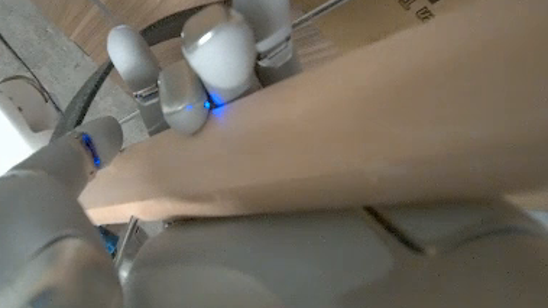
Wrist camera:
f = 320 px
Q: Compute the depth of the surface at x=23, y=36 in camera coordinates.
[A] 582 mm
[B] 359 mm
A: A
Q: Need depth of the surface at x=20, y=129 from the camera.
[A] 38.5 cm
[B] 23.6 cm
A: B
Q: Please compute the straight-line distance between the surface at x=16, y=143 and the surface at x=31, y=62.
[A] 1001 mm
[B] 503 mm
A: B
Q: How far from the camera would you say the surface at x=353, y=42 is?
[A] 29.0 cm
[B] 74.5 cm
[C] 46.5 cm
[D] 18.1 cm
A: A
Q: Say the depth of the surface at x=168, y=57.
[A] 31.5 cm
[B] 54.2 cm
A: B
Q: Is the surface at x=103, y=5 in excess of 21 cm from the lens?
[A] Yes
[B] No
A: A
